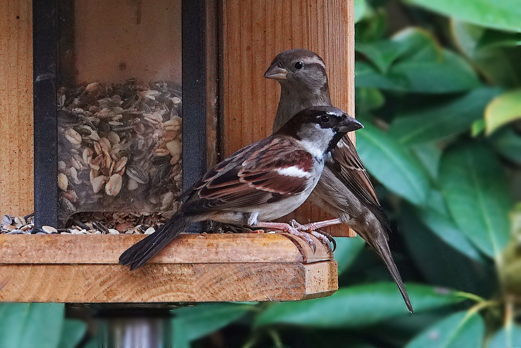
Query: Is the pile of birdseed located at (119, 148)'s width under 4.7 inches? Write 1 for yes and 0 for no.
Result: 1
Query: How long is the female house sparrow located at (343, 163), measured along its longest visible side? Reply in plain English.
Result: Maybe 6.2 inches.
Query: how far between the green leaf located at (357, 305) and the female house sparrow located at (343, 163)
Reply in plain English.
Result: Approximately 4.9 inches.
